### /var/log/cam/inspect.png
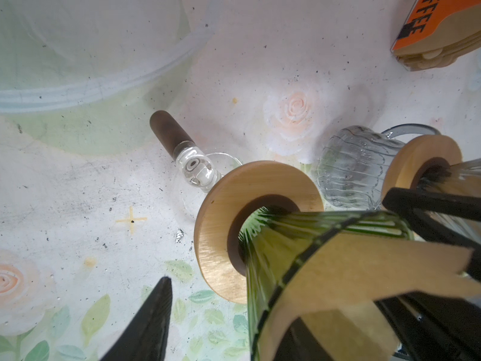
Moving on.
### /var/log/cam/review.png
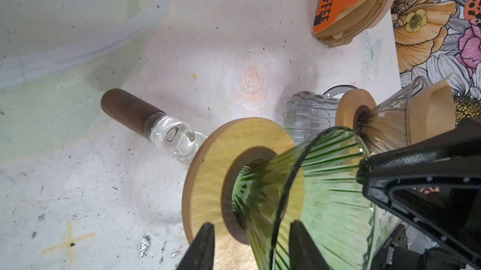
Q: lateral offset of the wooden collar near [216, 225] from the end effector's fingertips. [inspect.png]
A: 0.1 cm to the right
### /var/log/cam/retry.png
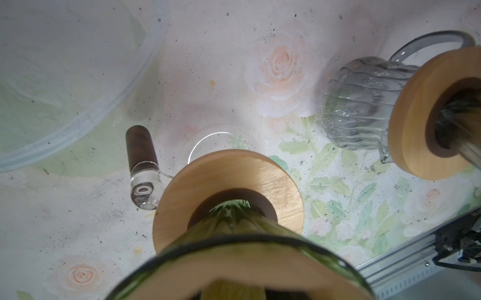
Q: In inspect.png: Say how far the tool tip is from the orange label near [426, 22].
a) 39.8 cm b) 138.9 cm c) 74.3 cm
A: a) 39.8 cm
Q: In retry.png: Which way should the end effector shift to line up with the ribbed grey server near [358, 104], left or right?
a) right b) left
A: a) right
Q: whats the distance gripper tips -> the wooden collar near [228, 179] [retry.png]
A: 3.2 cm
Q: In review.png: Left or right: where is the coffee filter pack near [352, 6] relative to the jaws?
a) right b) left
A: a) right
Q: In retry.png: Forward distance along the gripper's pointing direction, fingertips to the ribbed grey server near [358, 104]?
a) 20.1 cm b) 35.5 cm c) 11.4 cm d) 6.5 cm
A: c) 11.4 cm
